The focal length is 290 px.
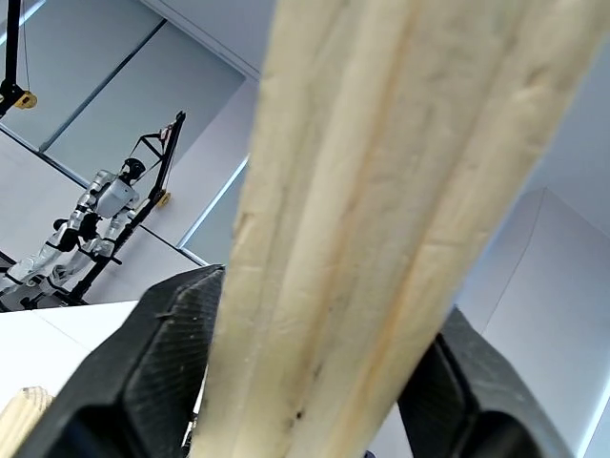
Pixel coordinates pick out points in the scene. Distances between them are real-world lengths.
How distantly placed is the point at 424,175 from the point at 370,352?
1.41 inches

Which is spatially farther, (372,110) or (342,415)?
(342,415)

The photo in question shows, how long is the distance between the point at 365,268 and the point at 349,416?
0.116 ft

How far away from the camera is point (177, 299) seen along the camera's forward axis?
0.203 ft

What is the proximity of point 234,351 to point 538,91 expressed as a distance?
68mm

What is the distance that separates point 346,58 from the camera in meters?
0.040

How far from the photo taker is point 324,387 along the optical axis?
6.1cm

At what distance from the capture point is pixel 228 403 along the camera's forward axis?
0.213 feet

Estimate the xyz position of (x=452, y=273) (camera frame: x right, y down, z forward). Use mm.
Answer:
(27, 4, 52)

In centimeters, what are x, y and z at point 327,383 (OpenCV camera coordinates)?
(0.5, 2.8, 6.1)

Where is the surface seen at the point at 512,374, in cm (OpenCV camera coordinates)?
(3.9, 2.3, 5.4)

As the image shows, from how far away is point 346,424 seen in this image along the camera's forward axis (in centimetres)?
6.5

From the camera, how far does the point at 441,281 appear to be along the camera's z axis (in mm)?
53

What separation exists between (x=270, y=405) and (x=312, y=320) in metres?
0.023

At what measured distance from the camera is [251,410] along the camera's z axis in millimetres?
64

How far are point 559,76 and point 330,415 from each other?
0.072 m

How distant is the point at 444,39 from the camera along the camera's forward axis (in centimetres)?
3.9

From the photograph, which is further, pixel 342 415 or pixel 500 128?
pixel 342 415

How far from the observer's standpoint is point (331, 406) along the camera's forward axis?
0.206 ft

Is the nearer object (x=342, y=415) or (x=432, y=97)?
(x=432, y=97)

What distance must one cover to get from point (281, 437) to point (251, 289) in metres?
0.036
